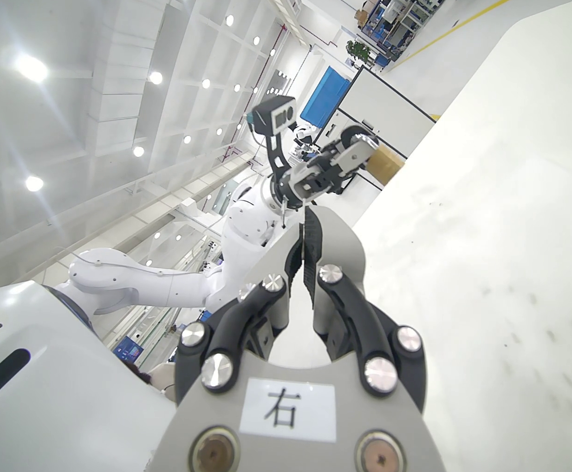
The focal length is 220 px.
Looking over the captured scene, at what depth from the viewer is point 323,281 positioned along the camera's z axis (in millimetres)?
85

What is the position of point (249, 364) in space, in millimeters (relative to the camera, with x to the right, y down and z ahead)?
(-11, 38, 68)

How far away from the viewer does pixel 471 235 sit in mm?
239

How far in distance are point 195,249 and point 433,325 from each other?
223.39 inches

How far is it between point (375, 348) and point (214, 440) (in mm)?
51

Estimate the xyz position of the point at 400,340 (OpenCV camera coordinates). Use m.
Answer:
(0.038, 0.034, 0.073)

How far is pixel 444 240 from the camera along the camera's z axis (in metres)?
0.27

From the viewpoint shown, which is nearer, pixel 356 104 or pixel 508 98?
pixel 508 98

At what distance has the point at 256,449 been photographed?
0.182 ft

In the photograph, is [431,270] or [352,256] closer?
[352,256]

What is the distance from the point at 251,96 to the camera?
518.0 centimetres

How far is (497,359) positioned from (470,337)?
29 millimetres

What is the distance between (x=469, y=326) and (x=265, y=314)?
213 millimetres

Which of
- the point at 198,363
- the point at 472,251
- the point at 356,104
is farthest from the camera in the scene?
the point at 356,104

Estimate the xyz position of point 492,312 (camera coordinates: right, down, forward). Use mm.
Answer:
(176, 66, 183)

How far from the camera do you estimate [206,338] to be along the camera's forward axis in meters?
0.07

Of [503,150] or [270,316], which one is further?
[503,150]

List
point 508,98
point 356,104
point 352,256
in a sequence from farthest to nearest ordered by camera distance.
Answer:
1. point 356,104
2. point 508,98
3. point 352,256

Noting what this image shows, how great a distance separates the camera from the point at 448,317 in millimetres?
221

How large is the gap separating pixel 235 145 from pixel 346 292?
602.5 cm

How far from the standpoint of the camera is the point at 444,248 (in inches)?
10.50

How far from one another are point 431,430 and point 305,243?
20.7cm

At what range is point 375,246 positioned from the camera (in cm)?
43.2
